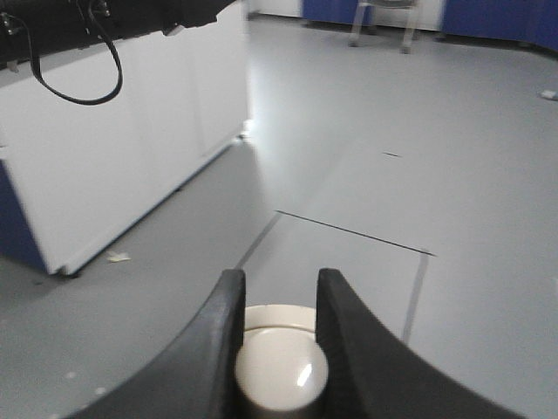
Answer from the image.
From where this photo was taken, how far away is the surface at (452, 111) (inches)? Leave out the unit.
106.4

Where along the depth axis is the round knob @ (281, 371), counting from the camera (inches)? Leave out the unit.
3.0

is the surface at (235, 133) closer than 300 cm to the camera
yes

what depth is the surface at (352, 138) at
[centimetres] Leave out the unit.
235.2

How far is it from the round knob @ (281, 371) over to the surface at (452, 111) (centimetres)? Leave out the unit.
288.9

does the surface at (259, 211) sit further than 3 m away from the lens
no

